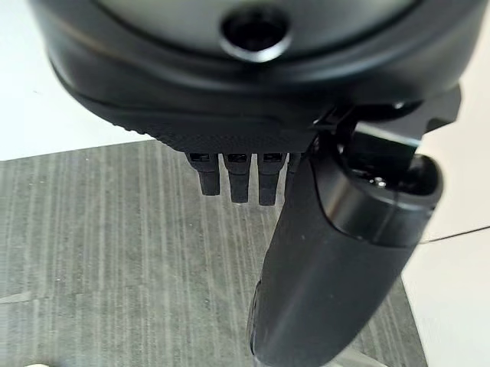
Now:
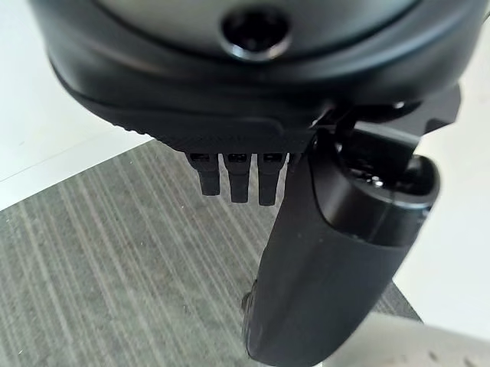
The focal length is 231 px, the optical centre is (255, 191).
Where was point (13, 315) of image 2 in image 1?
[62, 244]
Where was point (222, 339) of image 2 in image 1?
[230, 348]
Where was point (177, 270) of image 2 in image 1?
[212, 263]
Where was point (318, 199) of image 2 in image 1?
on the gripper
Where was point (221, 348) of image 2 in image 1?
[226, 358]
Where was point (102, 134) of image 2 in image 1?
hidden
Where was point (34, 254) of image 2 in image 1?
[98, 197]
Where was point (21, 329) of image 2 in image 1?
[65, 259]
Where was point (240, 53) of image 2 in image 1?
moved
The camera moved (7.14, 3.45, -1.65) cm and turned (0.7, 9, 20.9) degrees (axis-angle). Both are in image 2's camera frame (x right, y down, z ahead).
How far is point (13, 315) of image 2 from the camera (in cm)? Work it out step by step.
In image 1: (62, 244)
Lens distortion: too large to triangulate
Depth ≈ 51.6 cm
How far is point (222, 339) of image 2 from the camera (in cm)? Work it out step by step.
In image 1: (230, 348)
Lens distortion: small
With the camera's turn undone = (230, 348) rotated by (-0.7, -9, -20.9) degrees = (253, 359)
Shift in x = 253 − 222 = 31 px
Pixels from centre = 253 − 255 = -2 px
Depth = (focal length × move right − pixels from centre × move ahead) / shift = (231 × 7.14 − (-2) × (-1.65)) / 31 = (1649.34 − 3.3) / 31 = 1646.04 / 31 = 53.1 cm
